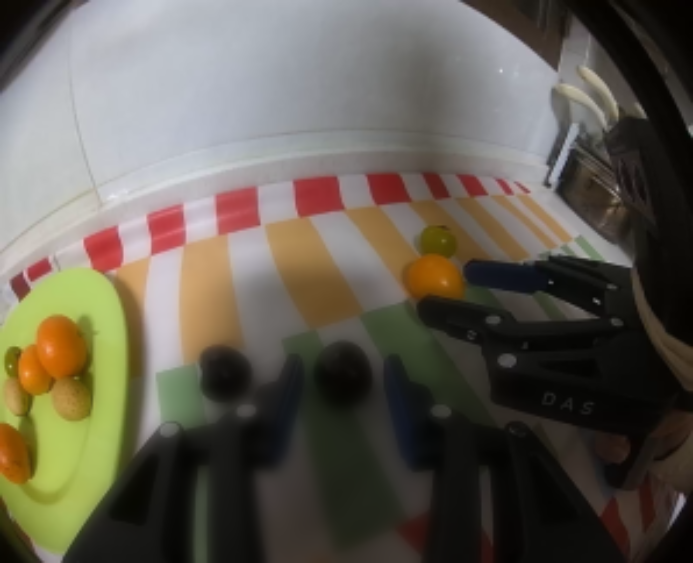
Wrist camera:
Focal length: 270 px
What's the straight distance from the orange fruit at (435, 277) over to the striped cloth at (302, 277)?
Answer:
8.5 cm.
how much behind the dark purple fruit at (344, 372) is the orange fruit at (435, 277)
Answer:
4.0 cm.
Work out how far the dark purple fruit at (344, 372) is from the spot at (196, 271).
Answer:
13.1 cm.
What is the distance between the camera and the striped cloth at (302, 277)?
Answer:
17.6 cm.
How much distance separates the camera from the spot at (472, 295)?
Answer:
18.1 cm.
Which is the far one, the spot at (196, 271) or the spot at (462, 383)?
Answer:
The spot at (196, 271).
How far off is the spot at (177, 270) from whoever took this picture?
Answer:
17.0 cm.
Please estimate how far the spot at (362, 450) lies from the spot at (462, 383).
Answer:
6.8 cm.
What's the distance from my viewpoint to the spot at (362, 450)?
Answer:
10.9 cm.
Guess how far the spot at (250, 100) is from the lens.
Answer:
16.6 cm.
